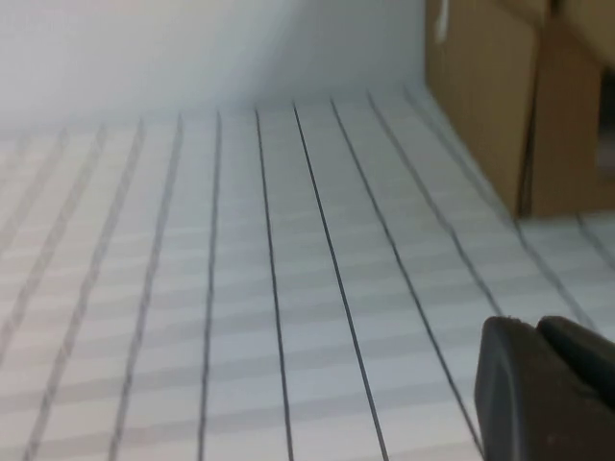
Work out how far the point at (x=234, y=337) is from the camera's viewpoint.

Roughly 380mm from the viewpoint.

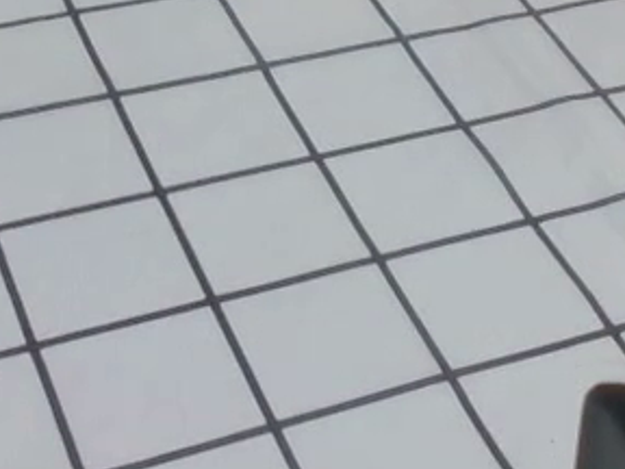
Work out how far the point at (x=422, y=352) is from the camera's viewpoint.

Roughly 324mm from the viewpoint.

